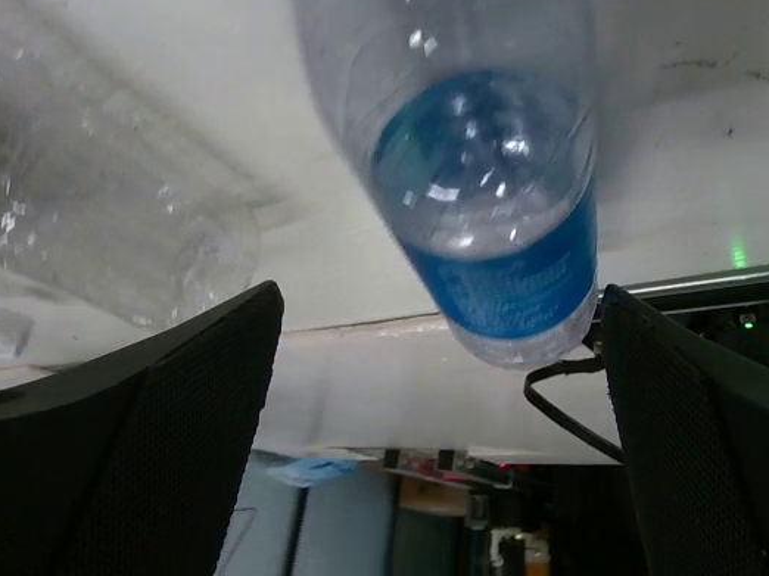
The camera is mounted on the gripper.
How should I move, left or right, to get my gripper in line with the plain bottle at 112,224? -> Confirmed: left.
Let me know the depth of the plain bottle at 112,224. Give it in millimetres. A rough figure will do. -> Roughly 274 mm from the viewpoint.
